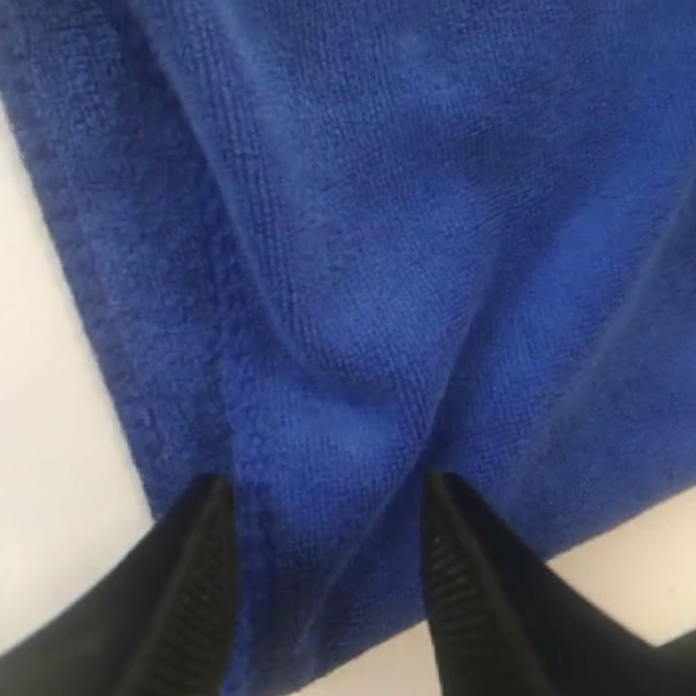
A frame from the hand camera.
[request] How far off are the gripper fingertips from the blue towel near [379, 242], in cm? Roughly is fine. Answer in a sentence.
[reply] The blue towel lies roughly 5 cm from the fingertips.
